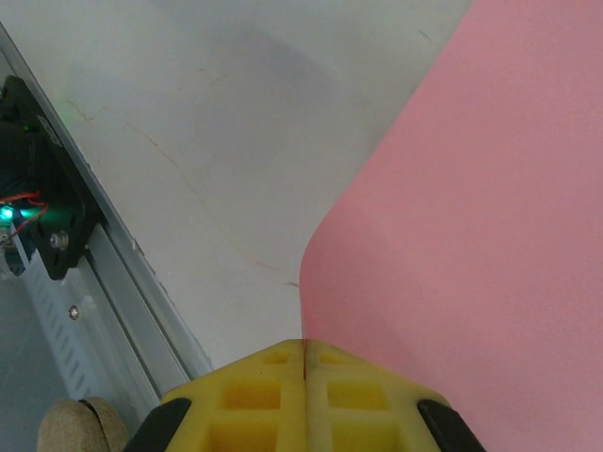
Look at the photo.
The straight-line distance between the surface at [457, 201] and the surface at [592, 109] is 4.2 cm.
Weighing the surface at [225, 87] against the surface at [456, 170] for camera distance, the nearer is the surface at [456, 170].
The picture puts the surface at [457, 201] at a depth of 11.8 cm.
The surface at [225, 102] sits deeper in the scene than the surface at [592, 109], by 8.2 cm.
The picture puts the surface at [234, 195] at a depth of 17.6 cm.
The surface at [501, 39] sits 11.3 cm from the camera.
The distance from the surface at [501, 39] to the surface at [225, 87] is 12.1 cm.
